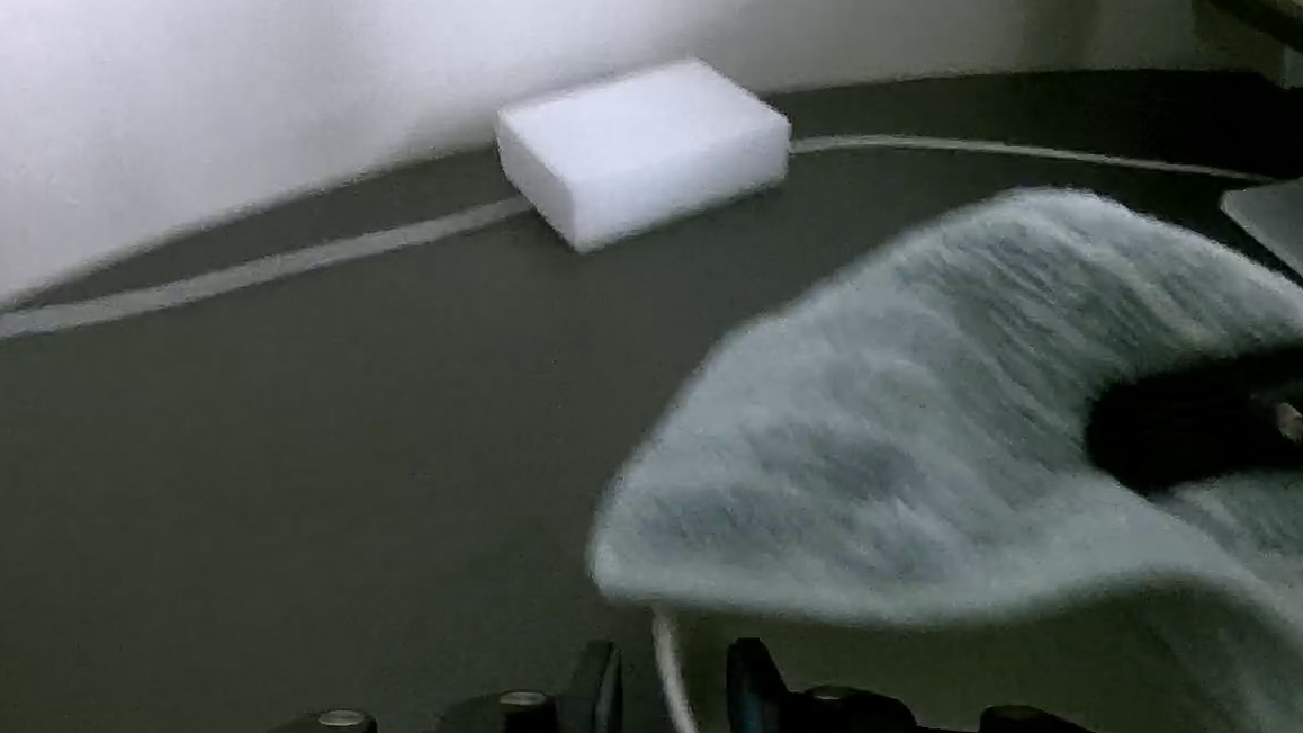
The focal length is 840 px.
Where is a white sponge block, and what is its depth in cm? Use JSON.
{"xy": [641, 152], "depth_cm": 31.0}
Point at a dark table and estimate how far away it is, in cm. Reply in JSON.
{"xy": [163, 481], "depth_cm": 23.5}
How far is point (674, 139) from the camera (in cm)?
31.6
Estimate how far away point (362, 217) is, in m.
0.337
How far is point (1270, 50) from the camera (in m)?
0.307
